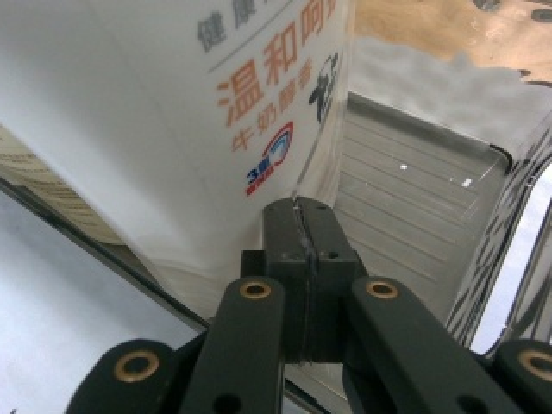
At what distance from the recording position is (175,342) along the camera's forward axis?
0.520 feet

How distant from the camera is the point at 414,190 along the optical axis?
18.4 cm

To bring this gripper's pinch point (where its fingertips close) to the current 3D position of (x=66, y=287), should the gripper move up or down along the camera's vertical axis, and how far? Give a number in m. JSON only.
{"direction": "down", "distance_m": 0.030}

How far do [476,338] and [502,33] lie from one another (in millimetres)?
121

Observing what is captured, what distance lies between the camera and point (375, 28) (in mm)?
175

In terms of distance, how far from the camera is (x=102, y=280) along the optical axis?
0.175 m

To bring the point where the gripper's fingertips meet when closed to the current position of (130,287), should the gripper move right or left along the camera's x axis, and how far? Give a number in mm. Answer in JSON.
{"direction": "left", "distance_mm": 73}

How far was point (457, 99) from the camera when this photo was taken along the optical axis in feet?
0.593

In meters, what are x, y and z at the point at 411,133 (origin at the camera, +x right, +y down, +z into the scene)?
(0.070, -0.038, 0.198)

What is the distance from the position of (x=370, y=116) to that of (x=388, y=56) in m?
0.033

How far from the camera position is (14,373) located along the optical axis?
0.158 m

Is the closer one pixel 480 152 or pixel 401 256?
pixel 401 256

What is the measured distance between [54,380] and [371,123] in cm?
19.5

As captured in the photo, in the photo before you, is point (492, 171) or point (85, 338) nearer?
point (85, 338)

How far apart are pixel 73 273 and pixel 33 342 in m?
0.034

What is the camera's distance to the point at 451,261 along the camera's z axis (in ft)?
0.549

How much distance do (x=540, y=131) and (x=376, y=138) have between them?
0.229 ft

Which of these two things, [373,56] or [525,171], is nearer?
[525,171]

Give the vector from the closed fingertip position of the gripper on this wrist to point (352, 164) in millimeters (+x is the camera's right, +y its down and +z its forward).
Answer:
(35, -30, 80)

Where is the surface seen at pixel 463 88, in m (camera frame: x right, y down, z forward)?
(0.086, -0.054, 0.175)

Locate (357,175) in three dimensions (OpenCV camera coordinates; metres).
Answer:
(0.041, -0.016, 0.190)

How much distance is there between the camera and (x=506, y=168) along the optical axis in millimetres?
185

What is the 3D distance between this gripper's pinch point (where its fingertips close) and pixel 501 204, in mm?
113

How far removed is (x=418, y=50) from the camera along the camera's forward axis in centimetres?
17.3

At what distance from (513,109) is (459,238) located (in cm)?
6.2
